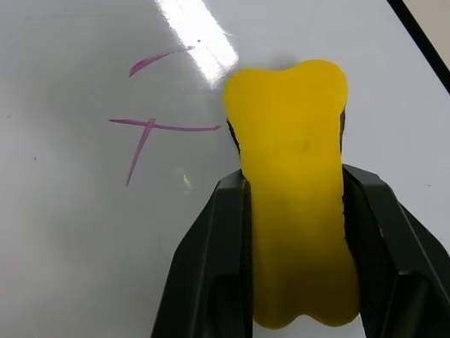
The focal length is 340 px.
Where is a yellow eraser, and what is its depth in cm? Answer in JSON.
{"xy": [291, 193], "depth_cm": 8.3}
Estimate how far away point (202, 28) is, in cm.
12.3
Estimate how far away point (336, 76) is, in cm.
9.3
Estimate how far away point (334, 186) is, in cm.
8.3
